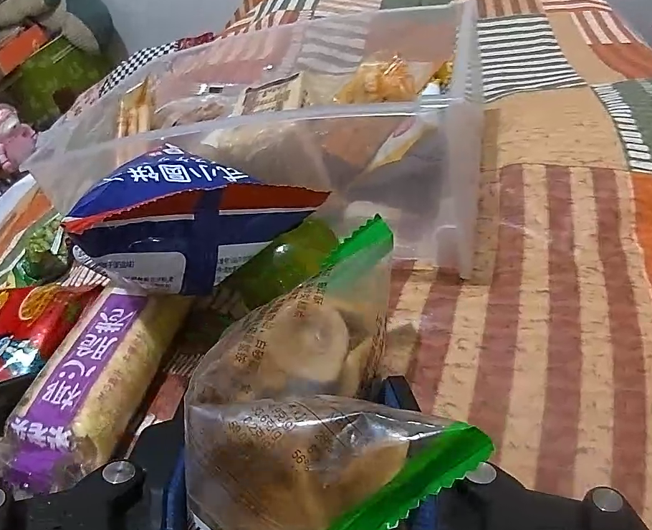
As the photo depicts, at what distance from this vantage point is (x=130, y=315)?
0.542 ft

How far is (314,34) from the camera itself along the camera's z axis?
264 millimetres

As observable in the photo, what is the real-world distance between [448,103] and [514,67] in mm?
308

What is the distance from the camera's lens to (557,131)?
211 millimetres

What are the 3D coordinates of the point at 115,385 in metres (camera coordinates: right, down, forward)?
(-0.073, 0.042, 0.139)

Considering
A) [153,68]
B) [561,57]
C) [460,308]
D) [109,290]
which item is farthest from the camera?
[561,57]

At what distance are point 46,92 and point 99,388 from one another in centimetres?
158.8

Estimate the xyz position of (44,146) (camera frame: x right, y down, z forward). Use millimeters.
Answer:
(-176, -77, 233)

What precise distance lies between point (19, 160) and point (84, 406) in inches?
43.04

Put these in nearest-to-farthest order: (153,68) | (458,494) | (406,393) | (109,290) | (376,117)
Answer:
(458,494)
(406,393)
(376,117)
(109,290)
(153,68)

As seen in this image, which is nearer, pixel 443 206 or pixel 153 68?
pixel 443 206

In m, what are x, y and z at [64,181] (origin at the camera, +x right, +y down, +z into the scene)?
(-0.146, -0.048, 0.215)

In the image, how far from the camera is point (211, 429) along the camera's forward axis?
0.080 metres

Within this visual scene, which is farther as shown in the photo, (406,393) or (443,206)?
(443,206)

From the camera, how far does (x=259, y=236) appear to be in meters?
0.148

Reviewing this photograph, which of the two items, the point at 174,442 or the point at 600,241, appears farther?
the point at 600,241

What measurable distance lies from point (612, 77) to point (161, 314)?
33.3 centimetres

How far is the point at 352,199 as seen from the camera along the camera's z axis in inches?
6.50

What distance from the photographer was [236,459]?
0.252 feet

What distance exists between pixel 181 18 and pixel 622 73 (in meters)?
1.641

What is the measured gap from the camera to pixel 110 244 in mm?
112

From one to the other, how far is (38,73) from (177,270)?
5.273 ft

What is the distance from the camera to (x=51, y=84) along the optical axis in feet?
4.198
